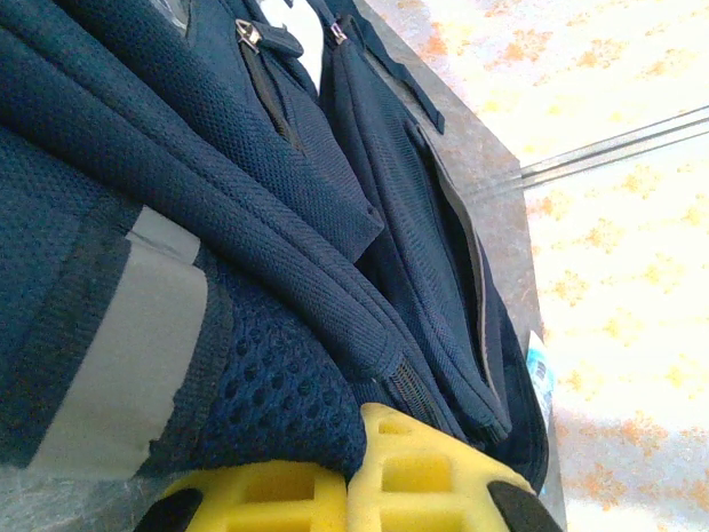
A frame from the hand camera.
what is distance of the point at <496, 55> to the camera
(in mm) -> 523 mm.
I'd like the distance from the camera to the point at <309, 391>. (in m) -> 0.065 m.
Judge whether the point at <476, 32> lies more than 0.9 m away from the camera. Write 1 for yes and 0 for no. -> 0
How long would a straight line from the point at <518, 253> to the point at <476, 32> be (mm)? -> 304 mm.
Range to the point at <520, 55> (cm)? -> 52.2 cm.
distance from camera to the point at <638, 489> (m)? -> 0.595 m.
